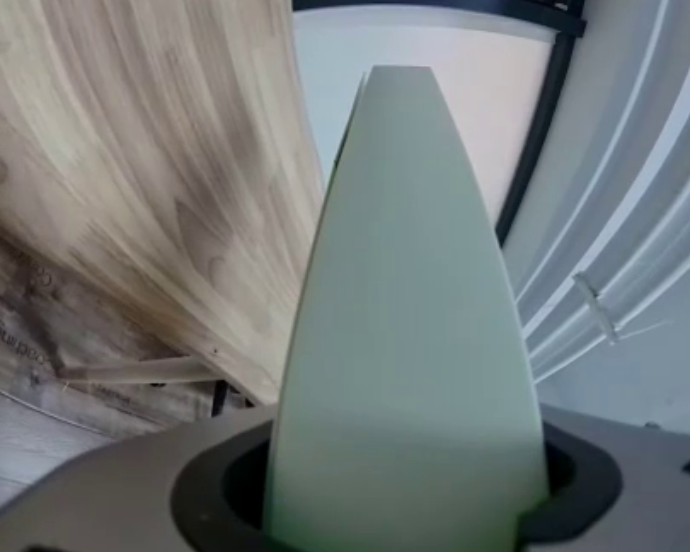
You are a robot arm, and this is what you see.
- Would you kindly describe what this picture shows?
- A pale green tapered piece rises from a dark-rimmed opening in a grey mount, with a wood-grained surface on the left, a white panel with a dark frame behind it, and pale, curved-looking surfaces on the right.
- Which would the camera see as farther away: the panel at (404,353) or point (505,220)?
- Point (505,220)
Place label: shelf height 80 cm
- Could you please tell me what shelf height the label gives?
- The label gives a shelf height of 80 cm.
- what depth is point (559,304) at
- 45.4 inches
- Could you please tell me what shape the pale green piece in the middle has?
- It looks like a tall, tapered shape that narrows towards a flat top.
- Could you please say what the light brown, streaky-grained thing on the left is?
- It appears to be a wooden surface, such as a board or tabletop.
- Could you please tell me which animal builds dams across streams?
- The beaver.
